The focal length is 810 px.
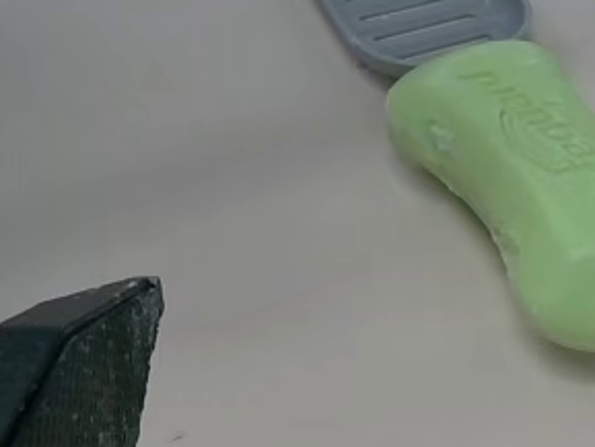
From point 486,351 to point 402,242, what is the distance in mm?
35

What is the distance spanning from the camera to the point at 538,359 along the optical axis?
16.4cm

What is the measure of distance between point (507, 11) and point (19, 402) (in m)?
0.213

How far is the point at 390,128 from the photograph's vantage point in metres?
0.205

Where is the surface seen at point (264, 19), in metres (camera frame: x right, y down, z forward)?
(-0.010, -0.065, 0.259)

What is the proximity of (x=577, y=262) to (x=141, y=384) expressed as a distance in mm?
94

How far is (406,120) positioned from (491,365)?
65mm

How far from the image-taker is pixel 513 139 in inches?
6.92

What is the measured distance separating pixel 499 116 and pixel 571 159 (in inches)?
0.79

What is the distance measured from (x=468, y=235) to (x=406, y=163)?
0.092 ft

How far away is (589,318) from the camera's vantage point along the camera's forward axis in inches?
6.02

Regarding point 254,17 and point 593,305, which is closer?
point 593,305

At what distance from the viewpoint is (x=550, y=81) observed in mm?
189

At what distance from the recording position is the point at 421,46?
235 millimetres

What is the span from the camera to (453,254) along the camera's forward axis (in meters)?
0.185

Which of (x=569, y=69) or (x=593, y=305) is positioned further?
(x=569, y=69)

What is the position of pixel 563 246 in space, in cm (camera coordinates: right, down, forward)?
(5.3, 0.5, 15.8)

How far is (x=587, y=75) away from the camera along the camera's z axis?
219mm

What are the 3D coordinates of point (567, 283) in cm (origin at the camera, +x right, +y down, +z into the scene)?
(5.3, 1.2, 15.5)

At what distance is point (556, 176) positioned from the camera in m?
0.168
